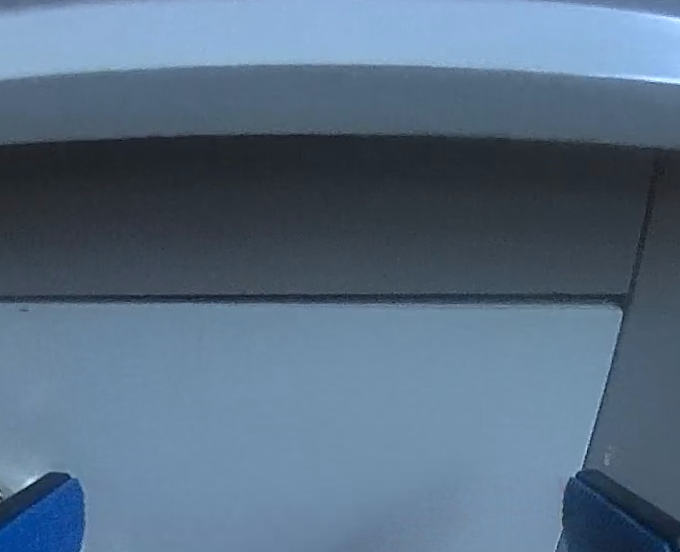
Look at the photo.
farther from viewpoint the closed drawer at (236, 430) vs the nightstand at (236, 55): The closed drawer
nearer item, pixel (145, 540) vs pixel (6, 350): Pixel (6, 350)
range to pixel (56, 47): 116mm
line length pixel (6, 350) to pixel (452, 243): 109mm
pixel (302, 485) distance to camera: 190mm
